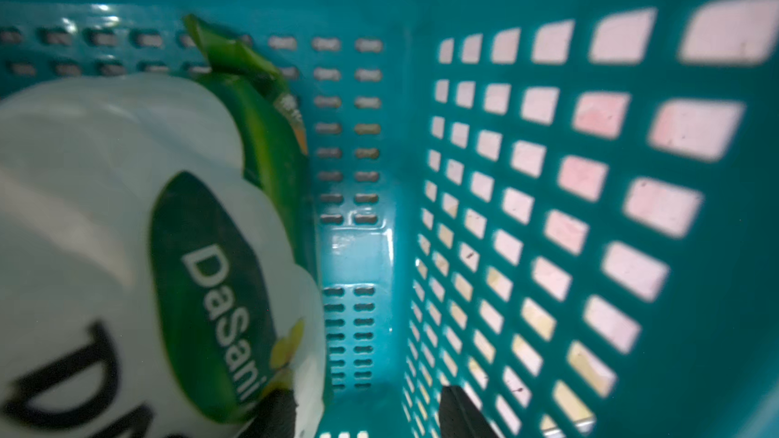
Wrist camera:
Prompt: up or down in the picture so the gripper points at the white DaSani bag at <75, 249>
Response: up

Prompt: Checking alignment with the white DaSani bag at <75, 249>: does the arm go left or right?
Response: left

Prompt: How far past the fingertips, in the pointing direction, is the teal basket at <361, 252>?
Response: ~9.6cm

Prompt: How much left-right adjustment before the fingers are lined up with the teal basket at <361, 252>?
Response: 0.3cm to the left

